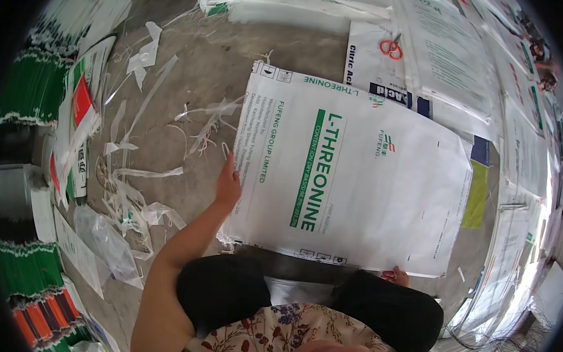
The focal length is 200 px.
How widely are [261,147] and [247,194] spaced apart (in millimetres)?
146

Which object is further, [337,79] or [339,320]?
[337,79]

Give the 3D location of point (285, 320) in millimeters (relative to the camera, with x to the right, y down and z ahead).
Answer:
(5, 205, 225)

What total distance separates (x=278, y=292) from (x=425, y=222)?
0.59 metres

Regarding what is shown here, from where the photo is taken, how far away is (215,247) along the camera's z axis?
62.3 centimetres

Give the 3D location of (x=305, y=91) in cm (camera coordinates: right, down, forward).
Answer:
(7.1, -26.1, 56.1)

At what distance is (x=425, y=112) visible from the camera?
536 millimetres

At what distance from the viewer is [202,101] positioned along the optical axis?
0.64 m

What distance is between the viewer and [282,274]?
60.1 cm

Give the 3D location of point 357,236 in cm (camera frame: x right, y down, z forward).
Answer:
(24.2, 19.0, 56.7)

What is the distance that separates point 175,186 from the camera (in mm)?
644

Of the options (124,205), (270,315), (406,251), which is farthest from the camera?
(124,205)

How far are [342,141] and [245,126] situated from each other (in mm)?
290

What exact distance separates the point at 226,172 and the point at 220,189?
0.05 m

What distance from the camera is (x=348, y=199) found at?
1.867 feet

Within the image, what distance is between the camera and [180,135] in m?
0.64

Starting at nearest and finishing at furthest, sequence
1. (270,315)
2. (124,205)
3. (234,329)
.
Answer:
1. (234,329)
2. (270,315)
3. (124,205)

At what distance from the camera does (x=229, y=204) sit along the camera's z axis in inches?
19.71

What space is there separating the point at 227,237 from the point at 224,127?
352mm

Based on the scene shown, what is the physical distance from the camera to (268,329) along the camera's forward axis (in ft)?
0.65

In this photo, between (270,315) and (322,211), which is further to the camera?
(322,211)

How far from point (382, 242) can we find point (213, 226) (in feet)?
1.71

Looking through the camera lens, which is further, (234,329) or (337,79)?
(337,79)
